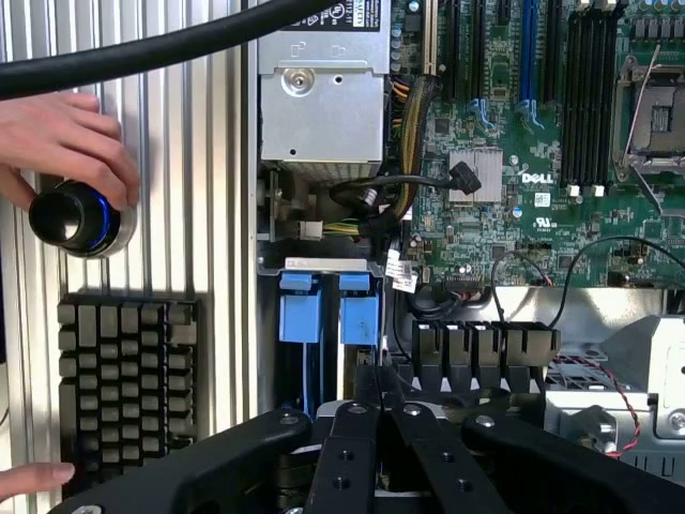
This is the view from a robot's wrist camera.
The distance from the camera to the spot at (557, 57) is 13.7 inches.
Measured from the camera, the spot at (378, 273) is 9.5 inches away.
The spot at (632, 201) and the spot at (166, 202) sit about 16.4 inches from each other.
distance from the spot at (660, 162) to the spot at (378, 273) is roughly 11.3 inches
The spot at (198, 332) is at a depth of 15.3 inches.
The straight-line distance between the spot at (181, 284) and the spot at (557, 57) is 15.2 inches.
